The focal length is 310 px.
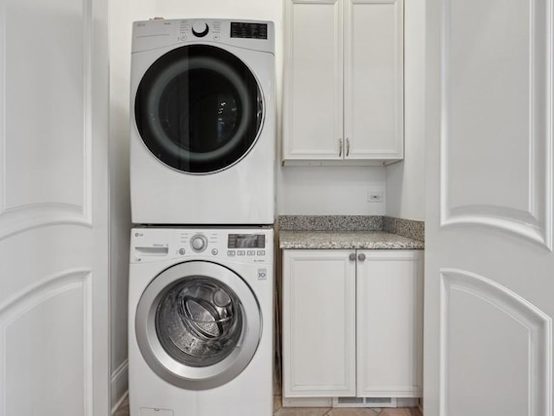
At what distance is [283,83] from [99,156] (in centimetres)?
117

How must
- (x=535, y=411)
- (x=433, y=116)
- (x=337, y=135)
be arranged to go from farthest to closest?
(x=337, y=135), (x=433, y=116), (x=535, y=411)

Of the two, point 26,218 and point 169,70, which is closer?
point 26,218

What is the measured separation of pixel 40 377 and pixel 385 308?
54.4 inches

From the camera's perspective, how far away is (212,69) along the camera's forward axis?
4.69ft

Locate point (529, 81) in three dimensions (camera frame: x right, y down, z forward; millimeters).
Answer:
(534, -268, 663)

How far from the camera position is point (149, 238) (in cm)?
142

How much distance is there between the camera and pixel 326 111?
73.2 inches

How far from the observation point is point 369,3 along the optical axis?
5.98 ft

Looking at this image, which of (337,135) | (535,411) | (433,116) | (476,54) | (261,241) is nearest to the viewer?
(535,411)

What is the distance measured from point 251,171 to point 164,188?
1.34 ft

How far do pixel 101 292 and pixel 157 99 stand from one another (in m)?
0.86

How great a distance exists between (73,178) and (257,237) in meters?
0.74

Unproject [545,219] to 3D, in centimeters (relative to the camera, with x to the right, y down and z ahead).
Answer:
(53, 2, 62)

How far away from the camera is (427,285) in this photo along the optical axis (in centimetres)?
110

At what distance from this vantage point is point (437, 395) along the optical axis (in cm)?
101

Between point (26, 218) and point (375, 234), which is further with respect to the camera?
point (375, 234)

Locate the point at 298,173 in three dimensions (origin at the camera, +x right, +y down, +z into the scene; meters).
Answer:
(0.15, -0.24, 2.22)

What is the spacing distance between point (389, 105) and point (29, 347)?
6.29 feet

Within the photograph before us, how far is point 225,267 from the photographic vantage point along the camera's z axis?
140 centimetres

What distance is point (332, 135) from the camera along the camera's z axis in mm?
1869

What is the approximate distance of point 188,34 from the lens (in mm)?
1426

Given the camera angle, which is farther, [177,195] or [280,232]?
[280,232]
